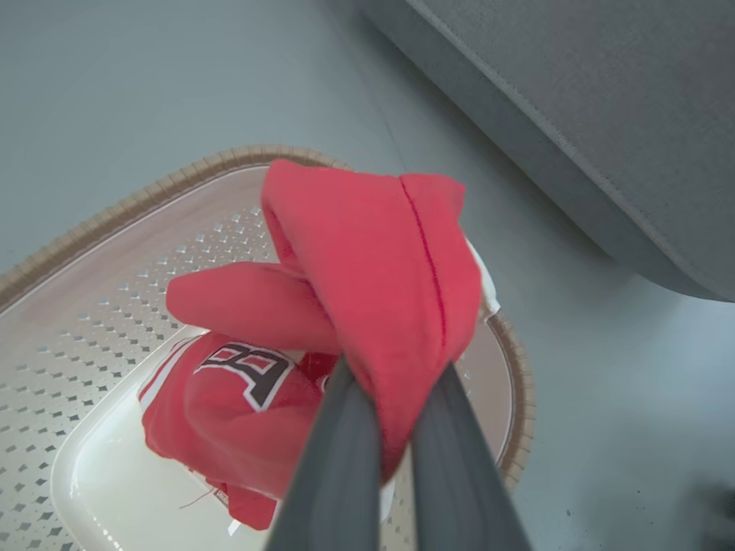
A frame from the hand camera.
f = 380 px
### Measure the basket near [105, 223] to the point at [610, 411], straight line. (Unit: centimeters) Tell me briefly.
That's roughly 44.4 centimeters.

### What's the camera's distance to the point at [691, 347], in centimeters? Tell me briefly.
Maybe 38.9 centimeters.

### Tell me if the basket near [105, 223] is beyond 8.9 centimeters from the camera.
yes

